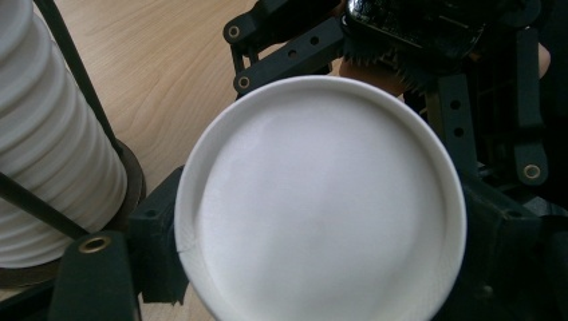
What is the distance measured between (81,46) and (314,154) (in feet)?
0.971

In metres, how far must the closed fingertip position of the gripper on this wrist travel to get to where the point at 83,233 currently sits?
0.126

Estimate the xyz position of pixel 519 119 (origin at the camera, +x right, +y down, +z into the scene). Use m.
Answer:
(0.079, -0.014, 0.097)

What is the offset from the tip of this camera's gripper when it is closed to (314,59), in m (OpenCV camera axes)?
(0.002, -0.047, 0.001)

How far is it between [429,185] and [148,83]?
25.6 cm

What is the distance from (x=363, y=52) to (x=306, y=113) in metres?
0.052

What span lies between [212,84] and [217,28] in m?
0.090

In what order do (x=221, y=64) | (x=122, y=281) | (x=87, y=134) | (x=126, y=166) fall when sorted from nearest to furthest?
(x=122, y=281), (x=87, y=134), (x=126, y=166), (x=221, y=64)

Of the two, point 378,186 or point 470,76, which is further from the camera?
point 470,76

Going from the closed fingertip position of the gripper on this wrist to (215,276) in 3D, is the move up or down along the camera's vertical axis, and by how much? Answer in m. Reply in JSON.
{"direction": "down", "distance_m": 0.022}

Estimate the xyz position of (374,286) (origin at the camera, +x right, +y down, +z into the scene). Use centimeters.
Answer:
(2.2, 3.1, 7.2)

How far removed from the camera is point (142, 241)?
0.227 ft

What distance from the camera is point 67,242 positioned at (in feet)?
0.512

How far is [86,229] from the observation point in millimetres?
158

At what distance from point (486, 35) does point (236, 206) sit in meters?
0.102

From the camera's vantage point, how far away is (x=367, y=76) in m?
0.124

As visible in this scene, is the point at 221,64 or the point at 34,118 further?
the point at 221,64

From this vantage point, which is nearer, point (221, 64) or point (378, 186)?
point (378, 186)

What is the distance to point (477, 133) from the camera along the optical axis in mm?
116

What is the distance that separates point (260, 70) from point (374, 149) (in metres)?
0.062

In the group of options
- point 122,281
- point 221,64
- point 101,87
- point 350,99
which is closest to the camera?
point 122,281

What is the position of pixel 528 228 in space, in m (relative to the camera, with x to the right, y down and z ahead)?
(0.052, 0.014, 0.061)

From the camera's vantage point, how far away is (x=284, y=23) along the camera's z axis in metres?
0.120

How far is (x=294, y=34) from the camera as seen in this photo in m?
0.126

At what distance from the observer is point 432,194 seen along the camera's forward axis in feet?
0.229

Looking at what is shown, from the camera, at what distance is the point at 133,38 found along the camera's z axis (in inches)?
11.29

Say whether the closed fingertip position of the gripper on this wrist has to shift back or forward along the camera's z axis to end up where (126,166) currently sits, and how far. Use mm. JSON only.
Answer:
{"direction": "forward", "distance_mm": 83}
